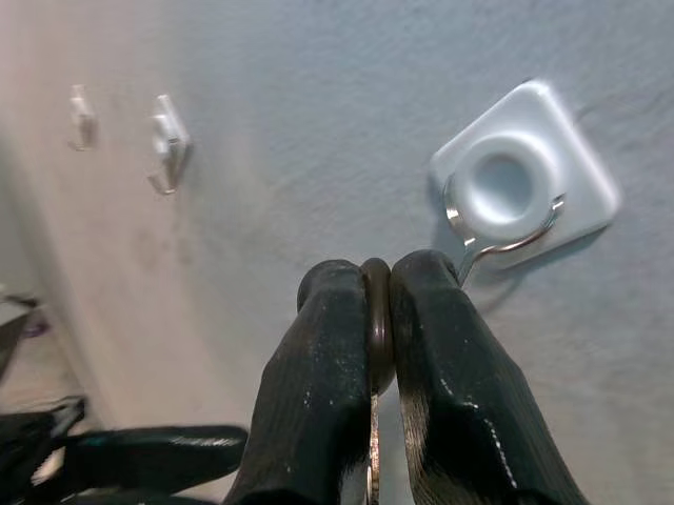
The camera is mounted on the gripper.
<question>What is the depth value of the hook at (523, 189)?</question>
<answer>11.2 cm</answer>
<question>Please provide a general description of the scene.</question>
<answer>A pair of black gripper fingers is pressed together around a thin, brown, rounded object in front of a pale wall. A white square base with a wire piece is on the wall to the right, and two smaller white fixtures are on the wall at the upper left. Another dark, finger-like object and some indistinct items are visible at the lower left.</answer>
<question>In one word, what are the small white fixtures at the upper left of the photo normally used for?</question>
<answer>Hanging.</answer>
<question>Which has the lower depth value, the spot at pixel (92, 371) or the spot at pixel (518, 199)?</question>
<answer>The spot at pixel (518, 199)</answer>
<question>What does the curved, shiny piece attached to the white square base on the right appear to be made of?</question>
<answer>It appears to be made of metal wire.</answer>
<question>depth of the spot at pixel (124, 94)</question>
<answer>31.0 cm</answer>
